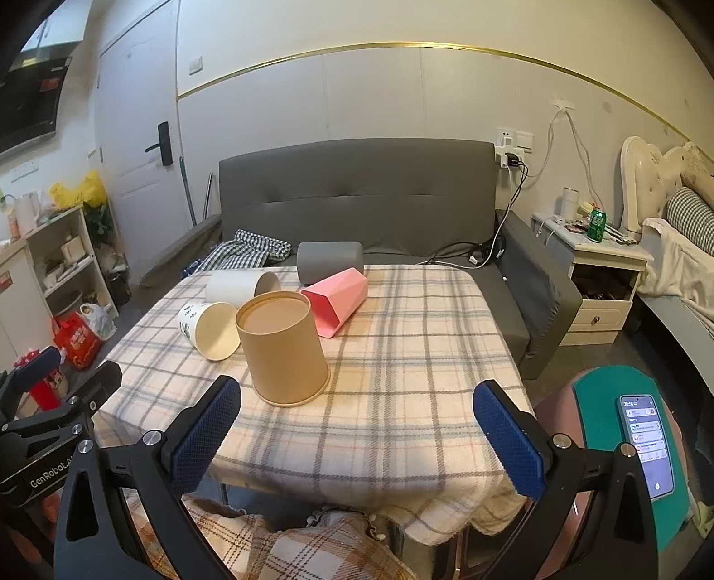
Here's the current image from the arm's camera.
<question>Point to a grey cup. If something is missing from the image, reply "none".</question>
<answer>(330, 262)</answer>
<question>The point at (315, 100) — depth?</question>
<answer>around 37.5 inches</answer>
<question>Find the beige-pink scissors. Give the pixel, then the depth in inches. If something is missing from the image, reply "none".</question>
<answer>none</answer>
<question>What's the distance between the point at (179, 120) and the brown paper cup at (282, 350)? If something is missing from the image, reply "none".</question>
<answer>around 59.2 inches</answer>
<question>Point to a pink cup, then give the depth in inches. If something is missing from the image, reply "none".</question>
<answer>(336, 300), 12.8 inches</answer>
